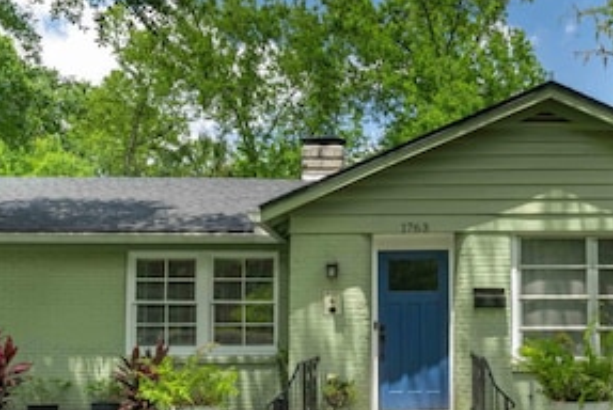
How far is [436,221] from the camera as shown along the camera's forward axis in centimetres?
815

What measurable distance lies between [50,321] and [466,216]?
690 centimetres

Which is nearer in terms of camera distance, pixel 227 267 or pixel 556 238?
pixel 556 238

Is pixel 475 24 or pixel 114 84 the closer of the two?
pixel 475 24

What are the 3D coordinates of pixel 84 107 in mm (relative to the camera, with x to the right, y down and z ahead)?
(-8664, -3656, 26922)

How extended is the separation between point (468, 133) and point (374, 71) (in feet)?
50.3

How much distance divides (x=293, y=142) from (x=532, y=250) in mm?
17618

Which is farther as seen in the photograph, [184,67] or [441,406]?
[184,67]

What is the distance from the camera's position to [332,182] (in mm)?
8277

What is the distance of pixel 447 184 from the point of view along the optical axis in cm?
823

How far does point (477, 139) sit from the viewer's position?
830cm

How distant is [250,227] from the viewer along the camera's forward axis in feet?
32.4

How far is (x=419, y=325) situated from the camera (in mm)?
8165

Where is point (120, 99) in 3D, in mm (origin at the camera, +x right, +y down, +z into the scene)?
(-7492, -4178, 27781)

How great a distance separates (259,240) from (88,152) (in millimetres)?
24353

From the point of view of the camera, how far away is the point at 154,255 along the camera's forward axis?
10.3 m

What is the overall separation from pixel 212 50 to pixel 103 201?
13681 mm

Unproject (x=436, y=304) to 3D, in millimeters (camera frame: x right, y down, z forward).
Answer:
(1878, 1419, 8186)

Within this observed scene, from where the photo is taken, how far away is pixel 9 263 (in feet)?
34.6

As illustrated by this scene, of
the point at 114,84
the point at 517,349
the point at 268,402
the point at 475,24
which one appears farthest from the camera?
the point at 114,84

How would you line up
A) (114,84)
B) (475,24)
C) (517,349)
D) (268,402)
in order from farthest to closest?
(114,84) > (475,24) > (268,402) > (517,349)

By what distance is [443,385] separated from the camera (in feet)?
26.0

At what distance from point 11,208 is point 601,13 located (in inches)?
692
